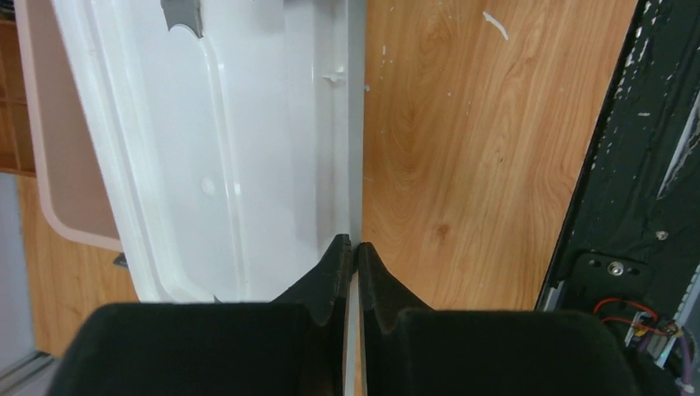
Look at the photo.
Pick the nearer of point (x=125, y=134) and point (x=111, y=372).
A. point (x=125, y=134) B. point (x=111, y=372)
B
Pick the nearer of point (x=134, y=172) and point (x=538, y=257).
A. point (x=538, y=257) B. point (x=134, y=172)
B
Pick the nearer of point (x=289, y=35) and point (x=379, y=42).
A. point (x=289, y=35) B. point (x=379, y=42)
A
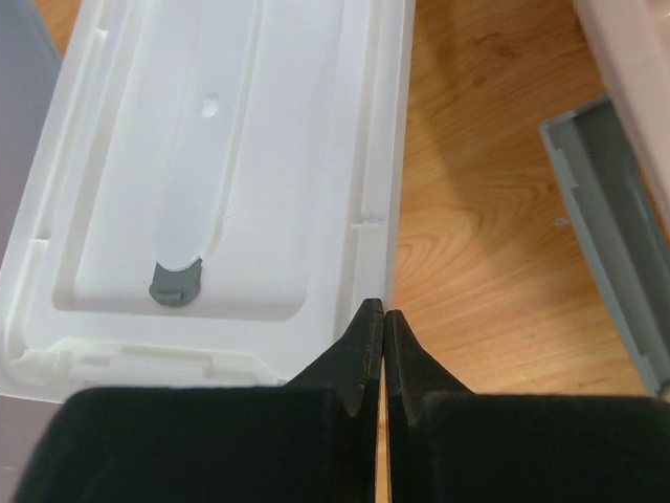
Pick the nearer of point (x=583, y=75) and point (x=634, y=213).
A. point (x=634, y=213) B. point (x=583, y=75)
A
Pick the nearer of point (x=316, y=432) and point (x=32, y=231).
A. point (x=32, y=231) B. point (x=316, y=432)
B
Pick the nearer of point (x=471, y=326) and point (x=259, y=194).
A. point (x=471, y=326) B. point (x=259, y=194)
B
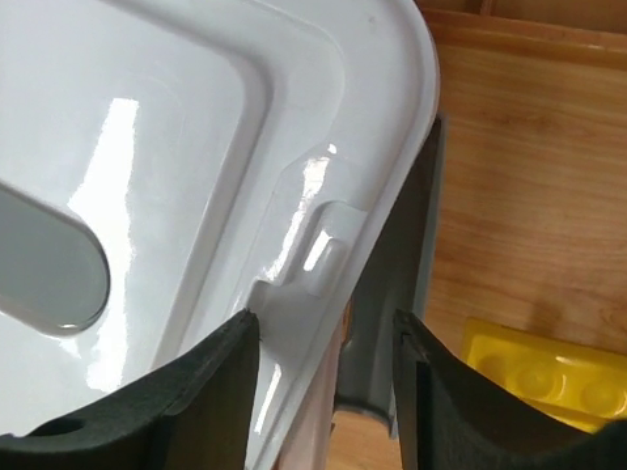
Pick the nearer of point (x=253, y=77) and point (x=25, y=191).
A. point (x=253, y=77) B. point (x=25, y=191)
A
Pick the nearer of point (x=39, y=334) and point (x=571, y=257).
A. point (x=571, y=257) B. point (x=39, y=334)
B
Pick the nearer of point (x=207, y=308) and point (x=577, y=304).
A. point (x=577, y=304) B. point (x=207, y=308)
B
